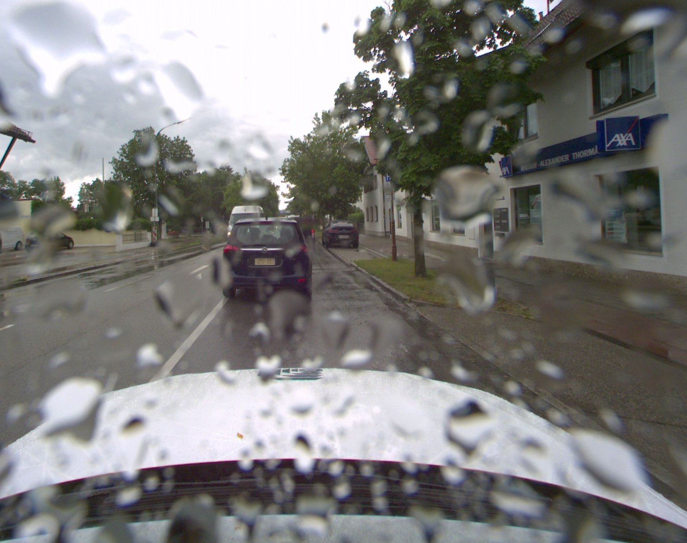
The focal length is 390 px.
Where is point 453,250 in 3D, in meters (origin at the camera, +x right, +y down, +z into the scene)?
(4.61, -0.99, 18.30)

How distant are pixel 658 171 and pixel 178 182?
3583cm

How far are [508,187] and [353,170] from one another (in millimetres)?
25123

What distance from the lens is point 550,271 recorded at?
11.3 m

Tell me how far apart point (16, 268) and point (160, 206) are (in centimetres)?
2127

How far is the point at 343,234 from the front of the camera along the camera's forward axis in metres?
22.6

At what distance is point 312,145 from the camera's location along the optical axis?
113 ft

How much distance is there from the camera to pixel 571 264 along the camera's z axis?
10.6 m

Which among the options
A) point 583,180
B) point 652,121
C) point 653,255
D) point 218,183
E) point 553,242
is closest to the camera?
point 652,121

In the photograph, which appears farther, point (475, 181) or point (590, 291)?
point (475, 181)

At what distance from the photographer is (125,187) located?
3290 cm

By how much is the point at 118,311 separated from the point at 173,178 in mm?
32895

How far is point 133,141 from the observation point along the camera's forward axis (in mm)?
32780

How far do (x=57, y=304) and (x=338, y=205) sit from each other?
1111 inches

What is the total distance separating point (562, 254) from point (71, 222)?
1260 inches

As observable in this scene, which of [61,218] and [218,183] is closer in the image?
[61,218]

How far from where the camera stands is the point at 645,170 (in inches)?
328

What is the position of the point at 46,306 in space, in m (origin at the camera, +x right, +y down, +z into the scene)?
(-5.89, 0.72, 7.17)

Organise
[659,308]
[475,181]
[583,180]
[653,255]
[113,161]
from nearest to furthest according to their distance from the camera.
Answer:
[659,308] < [653,255] < [583,180] < [475,181] < [113,161]

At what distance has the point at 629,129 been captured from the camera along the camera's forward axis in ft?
25.7

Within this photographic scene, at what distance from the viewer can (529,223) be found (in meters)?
13.3

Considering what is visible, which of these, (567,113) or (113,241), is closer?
(567,113)

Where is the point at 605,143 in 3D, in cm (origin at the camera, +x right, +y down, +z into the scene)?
(474, -238, 788)
